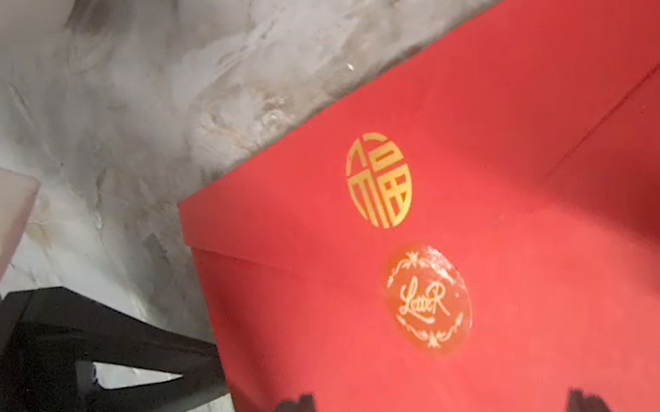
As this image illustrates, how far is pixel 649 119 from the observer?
0.10 meters

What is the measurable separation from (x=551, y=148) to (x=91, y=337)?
0.587 feet

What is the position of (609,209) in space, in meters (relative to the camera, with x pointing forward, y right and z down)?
(0.113, 0.062, 0.001)

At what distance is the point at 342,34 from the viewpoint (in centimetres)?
16.0

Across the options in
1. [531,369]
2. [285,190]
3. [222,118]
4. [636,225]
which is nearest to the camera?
[636,225]

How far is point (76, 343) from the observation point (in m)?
0.23

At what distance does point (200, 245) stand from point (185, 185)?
0.03 m

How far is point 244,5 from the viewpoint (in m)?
0.18

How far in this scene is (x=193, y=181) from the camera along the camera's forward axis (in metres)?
0.24

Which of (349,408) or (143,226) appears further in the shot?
(143,226)

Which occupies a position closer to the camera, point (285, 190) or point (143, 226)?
point (285, 190)

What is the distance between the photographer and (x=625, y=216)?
0.11 metres

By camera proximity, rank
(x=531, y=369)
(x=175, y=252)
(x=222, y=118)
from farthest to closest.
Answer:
1. (x=175, y=252)
2. (x=222, y=118)
3. (x=531, y=369)

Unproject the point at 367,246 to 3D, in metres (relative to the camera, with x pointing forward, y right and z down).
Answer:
(0.168, 0.013, 0.010)

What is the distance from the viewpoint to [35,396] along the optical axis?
0.24 meters

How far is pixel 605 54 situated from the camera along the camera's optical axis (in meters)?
0.10

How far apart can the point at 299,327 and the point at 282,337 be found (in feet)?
0.04

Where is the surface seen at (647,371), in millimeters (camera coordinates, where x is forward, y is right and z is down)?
(117, 71, 34)

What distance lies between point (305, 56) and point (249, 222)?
6.2cm

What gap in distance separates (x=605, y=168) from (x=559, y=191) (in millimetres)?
12

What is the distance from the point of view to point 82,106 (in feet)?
0.93

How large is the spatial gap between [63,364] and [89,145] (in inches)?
3.95
